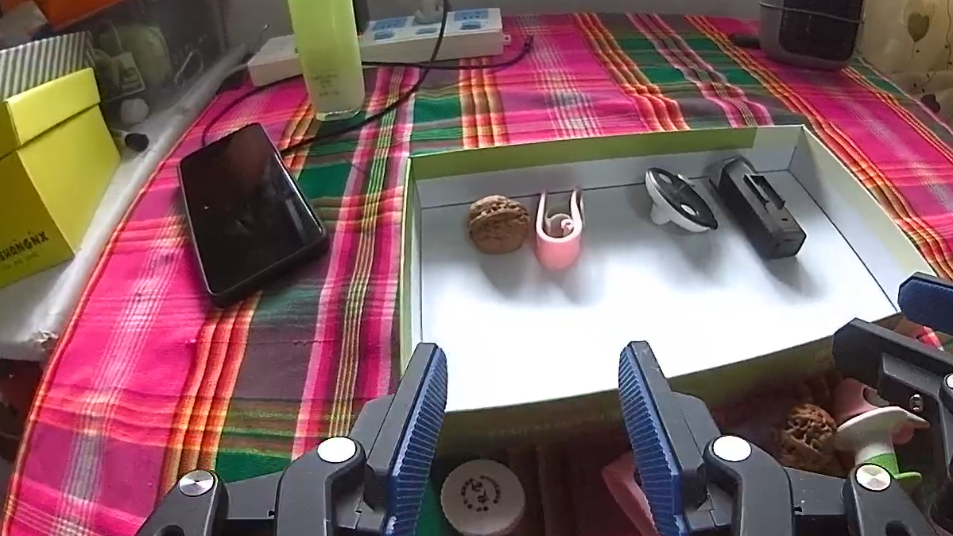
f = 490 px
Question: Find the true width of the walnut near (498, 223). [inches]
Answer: 1.1

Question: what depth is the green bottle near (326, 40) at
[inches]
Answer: 12.4

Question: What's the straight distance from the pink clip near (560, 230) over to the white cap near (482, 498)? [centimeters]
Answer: 13.7

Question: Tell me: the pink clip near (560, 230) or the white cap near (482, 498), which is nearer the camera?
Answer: white cap

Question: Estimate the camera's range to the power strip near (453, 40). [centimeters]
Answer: 41.9

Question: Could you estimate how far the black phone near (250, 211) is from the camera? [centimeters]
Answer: 25.5

